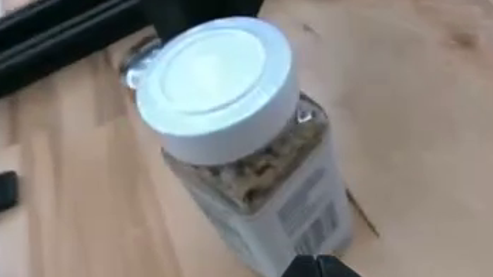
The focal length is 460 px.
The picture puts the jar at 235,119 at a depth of 11.5 cm.
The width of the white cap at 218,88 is 4.2 cm.
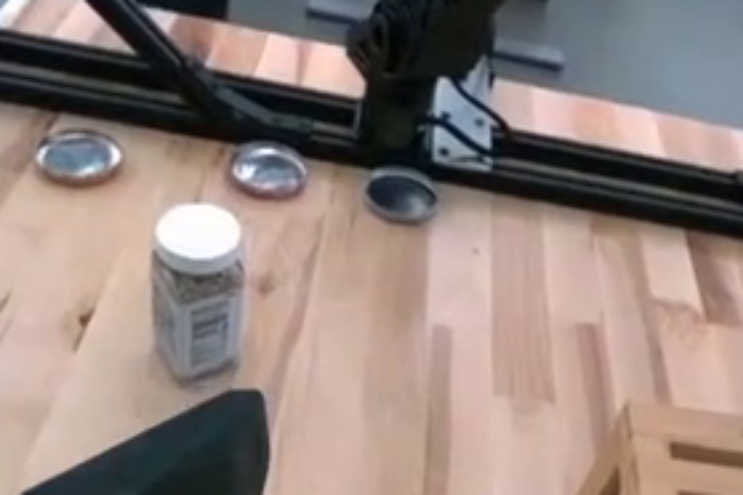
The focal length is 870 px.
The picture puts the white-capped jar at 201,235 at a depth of 47.5 cm.
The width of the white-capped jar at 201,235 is 5.0 cm.
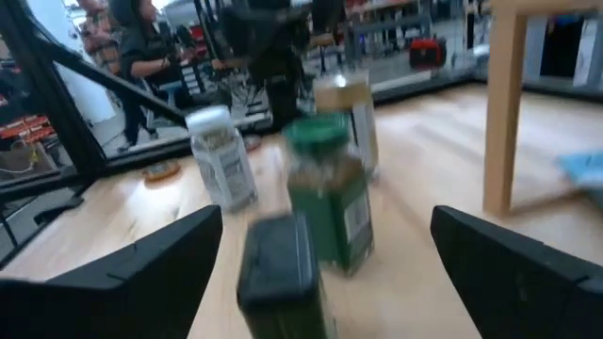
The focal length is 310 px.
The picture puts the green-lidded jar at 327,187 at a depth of 18.7 cm.
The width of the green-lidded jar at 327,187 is 5.2 cm.
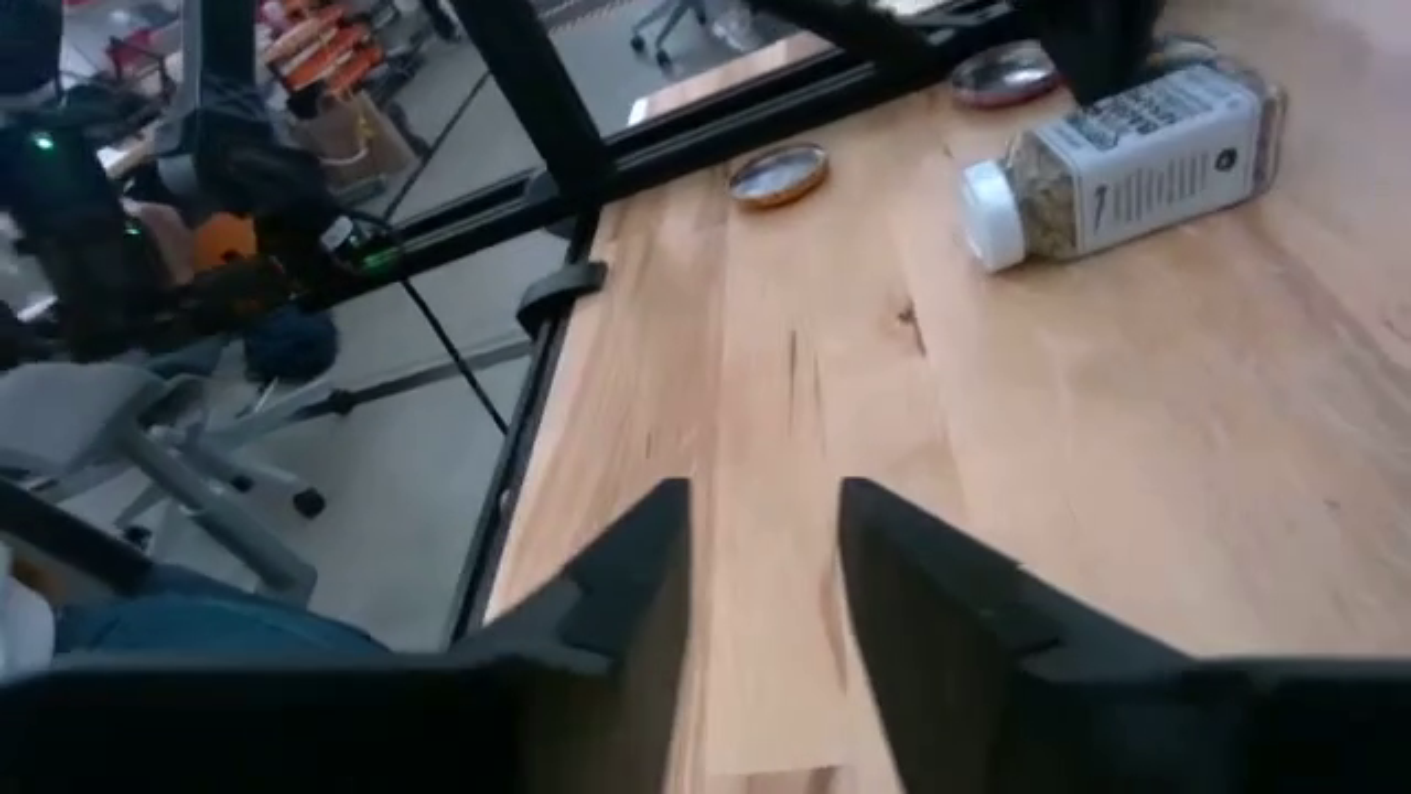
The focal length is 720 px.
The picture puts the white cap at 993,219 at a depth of 28.7 cm.
